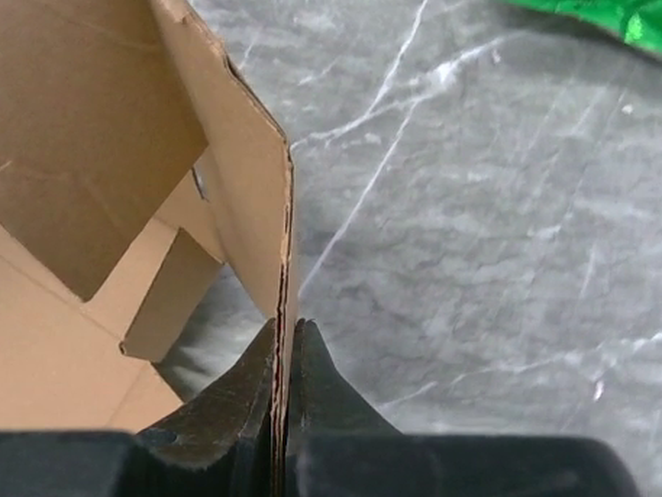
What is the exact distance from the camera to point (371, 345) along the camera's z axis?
0.29 m

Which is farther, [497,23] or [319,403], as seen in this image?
[497,23]

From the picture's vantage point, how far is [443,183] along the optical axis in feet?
1.02

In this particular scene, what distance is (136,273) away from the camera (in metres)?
0.26

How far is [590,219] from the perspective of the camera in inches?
12.08

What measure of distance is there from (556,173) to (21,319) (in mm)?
282

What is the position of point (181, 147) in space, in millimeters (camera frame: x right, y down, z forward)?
(-40, -27, 151)

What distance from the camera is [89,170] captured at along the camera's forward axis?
0.13 metres

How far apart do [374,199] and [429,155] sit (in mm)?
39

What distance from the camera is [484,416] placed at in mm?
287

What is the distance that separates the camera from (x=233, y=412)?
0.09 m

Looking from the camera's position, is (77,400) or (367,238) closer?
(77,400)

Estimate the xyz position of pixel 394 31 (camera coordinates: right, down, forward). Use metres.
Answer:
(0.036, -0.123, 0.326)

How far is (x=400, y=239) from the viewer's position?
304 millimetres

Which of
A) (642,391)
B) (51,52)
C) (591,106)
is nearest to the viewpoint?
(51,52)

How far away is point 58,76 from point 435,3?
0.862 feet

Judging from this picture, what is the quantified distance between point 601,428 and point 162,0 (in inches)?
11.02

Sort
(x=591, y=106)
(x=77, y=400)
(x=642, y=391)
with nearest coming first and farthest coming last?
(x=77, y=400) < (x=642, y=391) < (x=591, y=106)

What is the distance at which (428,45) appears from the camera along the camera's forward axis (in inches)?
12.76

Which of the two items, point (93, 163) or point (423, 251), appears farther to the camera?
point (423, 251)

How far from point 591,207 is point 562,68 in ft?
0.26

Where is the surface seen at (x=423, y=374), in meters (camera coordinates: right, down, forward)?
(0.047, 0.064, 0.291)

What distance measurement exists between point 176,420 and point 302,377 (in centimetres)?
2.6
